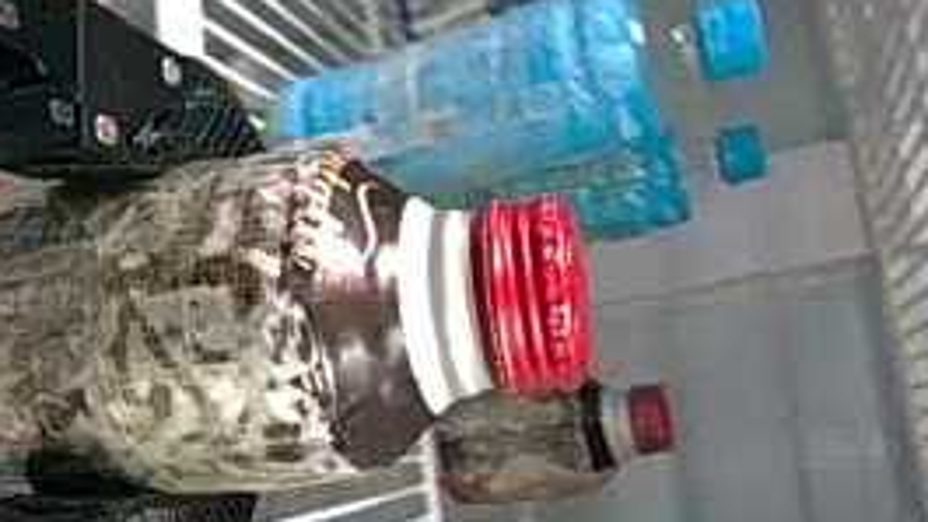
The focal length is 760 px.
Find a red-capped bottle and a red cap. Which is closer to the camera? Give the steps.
Red-capped bottle: at (544, 446), depth ≈ 40.5 cm
Red cap: at (527, 232), depth ≈ 14.2 cm
Comparison: 14.2 < 40.5
Closer to the camera: red cap
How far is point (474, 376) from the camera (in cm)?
14.6
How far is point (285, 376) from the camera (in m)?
0.123
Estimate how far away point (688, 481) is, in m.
0.565
